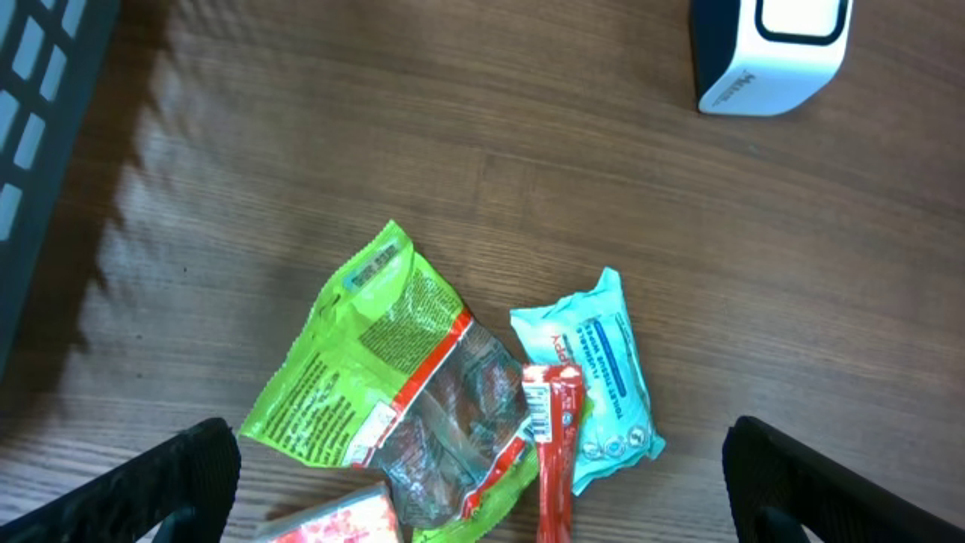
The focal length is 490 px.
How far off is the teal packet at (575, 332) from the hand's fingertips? Something like 8.5 in.
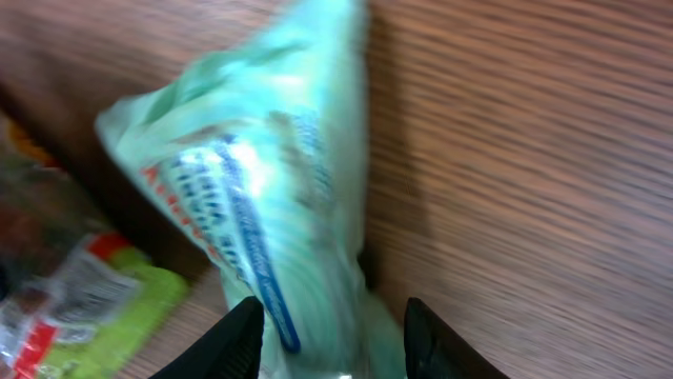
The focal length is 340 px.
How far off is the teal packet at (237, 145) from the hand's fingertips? Something like 2.1 in.
